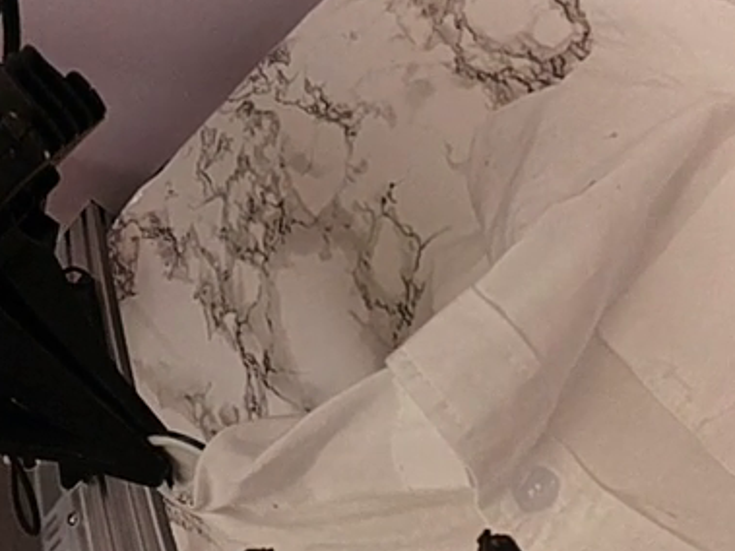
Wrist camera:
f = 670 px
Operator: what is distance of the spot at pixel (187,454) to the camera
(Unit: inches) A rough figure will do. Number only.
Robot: 8
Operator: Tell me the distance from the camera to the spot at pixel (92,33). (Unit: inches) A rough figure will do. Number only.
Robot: 21
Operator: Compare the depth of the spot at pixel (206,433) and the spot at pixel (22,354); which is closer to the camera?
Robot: spot at pixel (22,354)
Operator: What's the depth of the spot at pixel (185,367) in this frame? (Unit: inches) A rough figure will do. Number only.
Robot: 16
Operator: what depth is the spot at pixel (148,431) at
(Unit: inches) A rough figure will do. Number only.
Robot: 8
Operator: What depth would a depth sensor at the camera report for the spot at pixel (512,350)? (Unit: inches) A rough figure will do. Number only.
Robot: 6
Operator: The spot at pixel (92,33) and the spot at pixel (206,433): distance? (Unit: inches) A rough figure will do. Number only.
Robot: 15
